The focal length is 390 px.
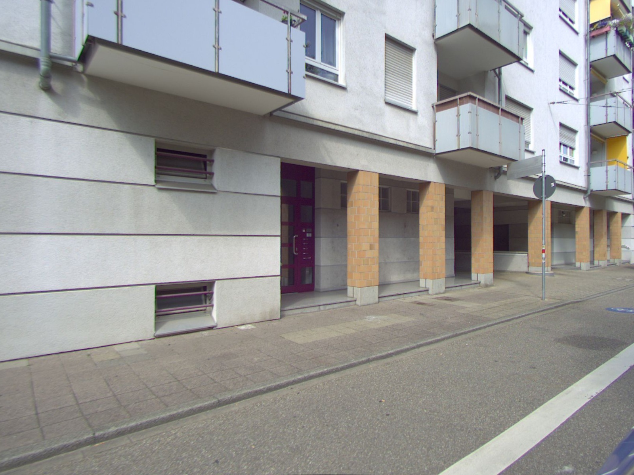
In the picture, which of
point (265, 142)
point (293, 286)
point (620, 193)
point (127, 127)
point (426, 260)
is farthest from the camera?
point (620, 193)

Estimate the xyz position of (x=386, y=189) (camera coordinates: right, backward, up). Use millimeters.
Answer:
(1932, -10883, 1302)

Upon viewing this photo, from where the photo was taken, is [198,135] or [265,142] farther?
[265,142]

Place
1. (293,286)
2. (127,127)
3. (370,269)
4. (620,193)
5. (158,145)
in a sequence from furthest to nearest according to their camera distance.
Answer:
(620,193), (293,286), (370,269), (158,145), (127,127)

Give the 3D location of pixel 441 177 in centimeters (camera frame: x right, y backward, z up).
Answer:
(327, -1017, 151)

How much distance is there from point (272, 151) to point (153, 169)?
2.02 m

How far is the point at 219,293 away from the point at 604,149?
2087 cm

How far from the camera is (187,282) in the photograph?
6062 mm

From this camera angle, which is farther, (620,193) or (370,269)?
(620,193)

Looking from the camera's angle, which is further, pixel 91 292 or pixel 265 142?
pixel 265 142

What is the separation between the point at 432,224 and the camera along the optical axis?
9.96 m

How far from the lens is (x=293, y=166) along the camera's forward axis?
917 cm

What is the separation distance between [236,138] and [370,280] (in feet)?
13.2

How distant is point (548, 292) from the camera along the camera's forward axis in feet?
34.8

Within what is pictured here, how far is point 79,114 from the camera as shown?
5.20 meters

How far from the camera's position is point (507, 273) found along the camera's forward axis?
14.4m

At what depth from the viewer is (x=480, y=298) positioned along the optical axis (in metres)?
9.27

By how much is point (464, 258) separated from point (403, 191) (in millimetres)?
7330

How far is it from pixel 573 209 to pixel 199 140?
66.3 ft

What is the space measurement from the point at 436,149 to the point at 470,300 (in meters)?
3.67

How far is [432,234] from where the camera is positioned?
9956mm

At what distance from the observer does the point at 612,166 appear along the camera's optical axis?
16557 millimetres

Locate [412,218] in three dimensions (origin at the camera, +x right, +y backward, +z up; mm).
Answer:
(2805, -11481, 538)
